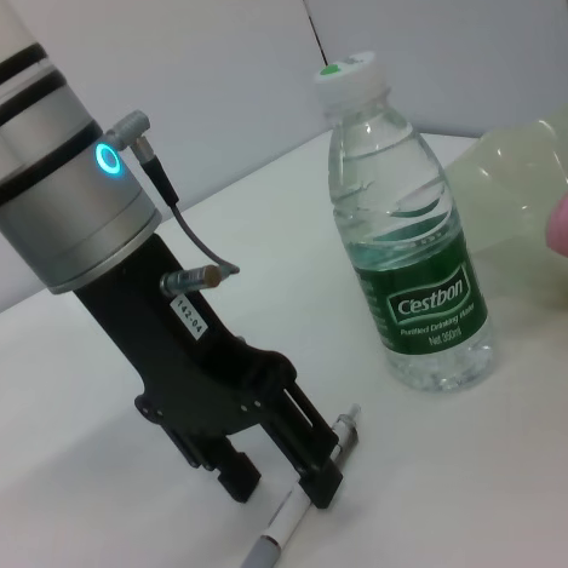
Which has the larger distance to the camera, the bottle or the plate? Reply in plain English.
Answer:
It would be the plate.
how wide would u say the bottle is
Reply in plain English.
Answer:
About 57 millimetres across.
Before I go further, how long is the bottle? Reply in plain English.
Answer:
close to 177 millimetres
